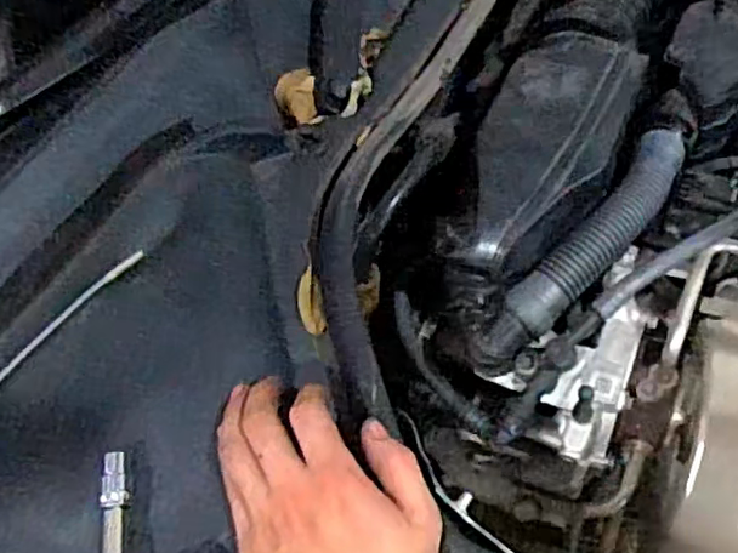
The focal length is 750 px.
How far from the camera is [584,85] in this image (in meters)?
0.507

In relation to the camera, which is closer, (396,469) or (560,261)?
(396,469)

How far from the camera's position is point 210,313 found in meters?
0.473

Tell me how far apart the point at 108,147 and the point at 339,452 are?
0.293m

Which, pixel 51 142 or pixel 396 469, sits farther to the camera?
pixel 51 142

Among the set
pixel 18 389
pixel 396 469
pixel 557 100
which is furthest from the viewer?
pixel 557 100

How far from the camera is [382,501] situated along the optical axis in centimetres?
36.9

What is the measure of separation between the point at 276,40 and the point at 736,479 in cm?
45.3

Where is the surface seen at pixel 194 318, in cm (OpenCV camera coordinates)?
(-10.5, 2.5, 46.8)

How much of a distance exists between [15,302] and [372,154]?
0.767ft

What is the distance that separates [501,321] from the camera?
1.554 ft

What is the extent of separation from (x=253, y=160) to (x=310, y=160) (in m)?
0.040

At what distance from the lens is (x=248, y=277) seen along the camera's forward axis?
1.610 feet

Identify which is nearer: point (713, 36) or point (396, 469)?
point (396, 469)

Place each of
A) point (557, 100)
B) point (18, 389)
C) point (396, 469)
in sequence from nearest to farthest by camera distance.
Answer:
point (396, 469) → point (18, 389) → point (557, 100)

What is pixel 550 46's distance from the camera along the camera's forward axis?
0.543 m

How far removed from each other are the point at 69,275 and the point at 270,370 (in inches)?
5.36

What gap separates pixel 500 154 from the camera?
19.66 inches

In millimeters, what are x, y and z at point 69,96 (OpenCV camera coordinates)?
(-198, -121, 518)

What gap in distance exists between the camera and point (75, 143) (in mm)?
526

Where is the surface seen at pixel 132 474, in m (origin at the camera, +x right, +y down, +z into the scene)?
(-0.126, 0.107, 0.416)

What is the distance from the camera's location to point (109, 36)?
53.4 cm

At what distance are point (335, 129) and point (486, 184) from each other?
126mm
